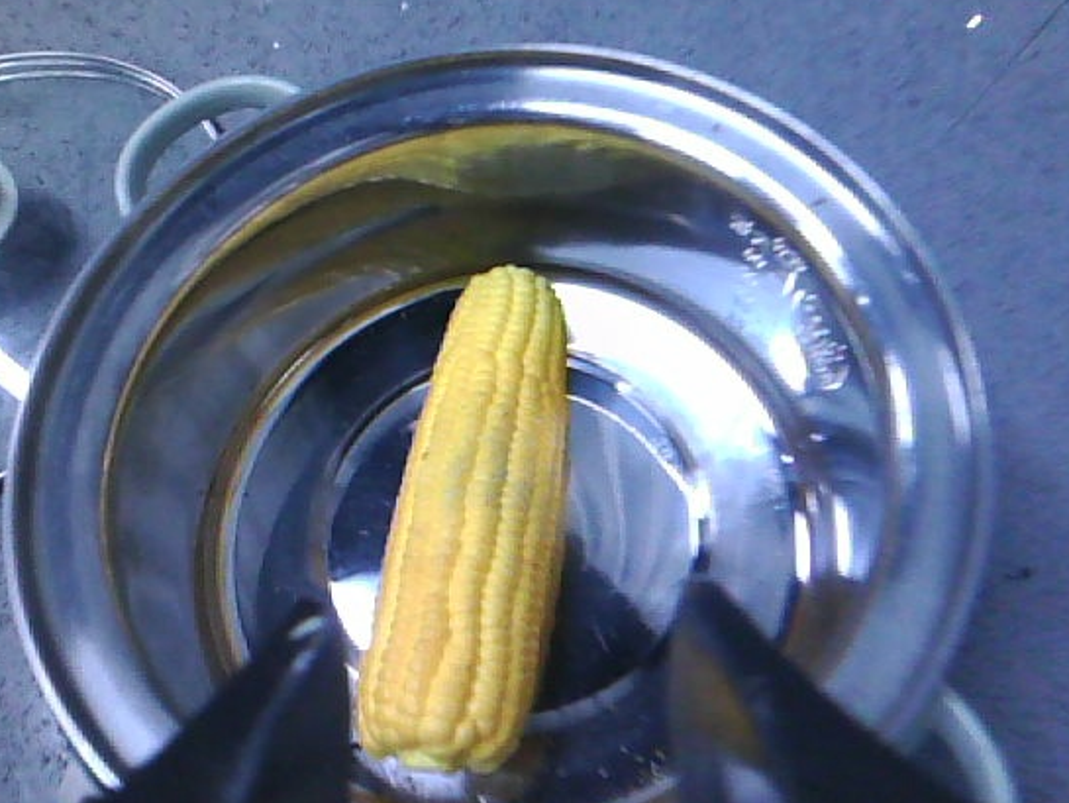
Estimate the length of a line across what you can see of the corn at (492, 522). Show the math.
Real size ≈ 4.8 cm
Edge pixels: (397, 503), (561, 537)
Apparent size = √((561 - 397)² + (537 - 503)²) = 167 px
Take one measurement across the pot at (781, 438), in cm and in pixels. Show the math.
Real size ≈ 23.7 cm
Edge pixels: (10, 470), (987, 460)
Apparent size = √((987 - 10)² + (470 - 460)²) = 977 px
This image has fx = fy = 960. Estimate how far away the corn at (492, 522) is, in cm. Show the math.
Distance = focal length · real size / apparent size = 960 · 4.8 / 167 = 27.6 cm
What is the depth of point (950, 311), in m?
0.240
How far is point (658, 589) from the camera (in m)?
0.299
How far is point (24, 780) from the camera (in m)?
0.336
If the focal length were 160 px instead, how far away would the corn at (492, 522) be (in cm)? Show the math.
Distance = focal length · real size / apparent size = 160 · 4.8 / 167 = 4.6 cm
